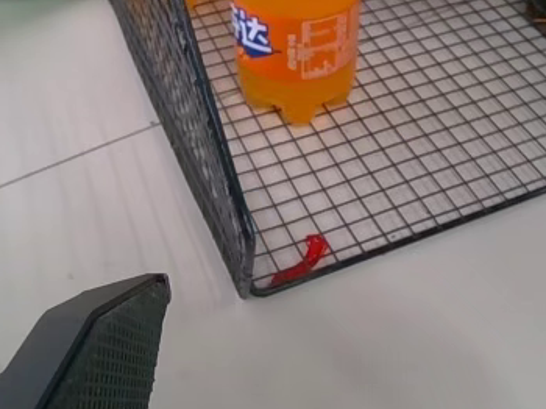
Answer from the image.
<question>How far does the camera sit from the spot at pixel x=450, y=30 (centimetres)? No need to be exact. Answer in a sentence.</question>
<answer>The z-distance from the camera to the spot at pixel x=450, y=30 is 36 centimetres.</answer>
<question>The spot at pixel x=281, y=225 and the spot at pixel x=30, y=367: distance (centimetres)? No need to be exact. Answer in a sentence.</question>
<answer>distance from the spot at pixel x=281, y=225 to the spot at pixel x=30, y=367 is roughly 20 centimetres</answer>
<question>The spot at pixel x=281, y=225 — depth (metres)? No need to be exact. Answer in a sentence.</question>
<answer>The depth of the spot at pixel x=281, y=225 is 0.27 metres.</answer>
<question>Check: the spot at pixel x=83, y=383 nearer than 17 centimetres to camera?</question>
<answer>yes</answer>
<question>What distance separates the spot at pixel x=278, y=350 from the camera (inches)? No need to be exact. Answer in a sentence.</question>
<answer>From where the picture was taken, the spot at pixel x=278, y=350 is about 9 inches away.</answer>
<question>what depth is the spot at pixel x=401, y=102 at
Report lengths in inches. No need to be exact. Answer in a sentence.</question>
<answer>The spot at pixel x=401, y=102 sits 13 inches from the camera.</answer>
